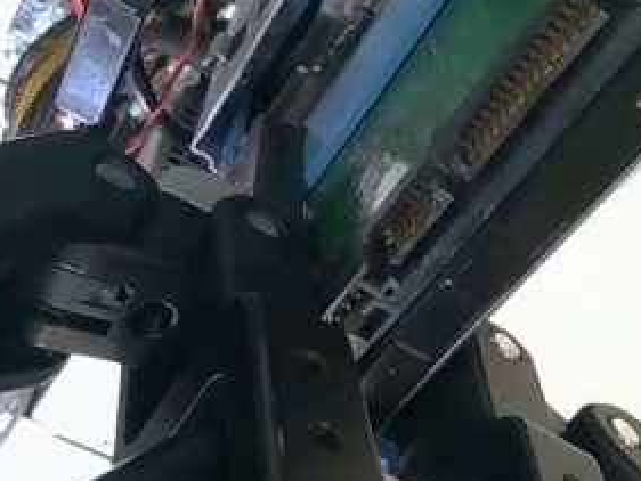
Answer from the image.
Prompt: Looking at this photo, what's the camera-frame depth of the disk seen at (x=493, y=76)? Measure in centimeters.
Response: 10.5 cm

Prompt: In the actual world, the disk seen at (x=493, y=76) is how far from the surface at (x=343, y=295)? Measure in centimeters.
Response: 3.4 cm

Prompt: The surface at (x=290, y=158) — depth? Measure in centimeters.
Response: 14.0 cm

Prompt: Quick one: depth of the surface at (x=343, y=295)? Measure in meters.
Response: 0.119 m

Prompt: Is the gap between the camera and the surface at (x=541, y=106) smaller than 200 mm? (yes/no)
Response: yes

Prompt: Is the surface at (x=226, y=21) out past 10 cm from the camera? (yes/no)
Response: yes

